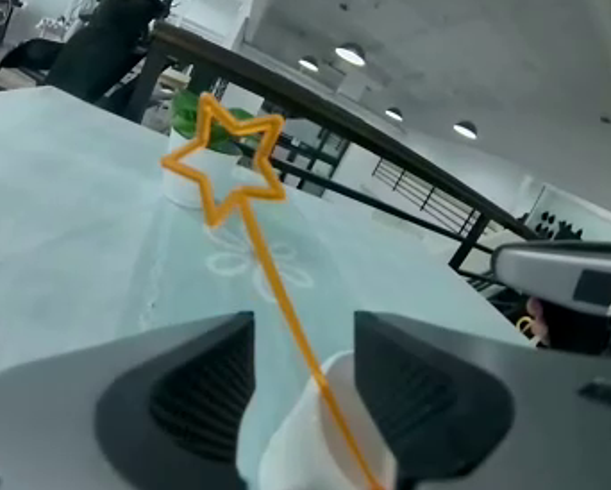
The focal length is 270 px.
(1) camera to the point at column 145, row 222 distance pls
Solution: Roughly 29.3 cm.
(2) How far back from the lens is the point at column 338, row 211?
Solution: Roughly 72.8 cm.
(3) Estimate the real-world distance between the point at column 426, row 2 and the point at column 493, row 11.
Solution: Roughly 95.1 cm.
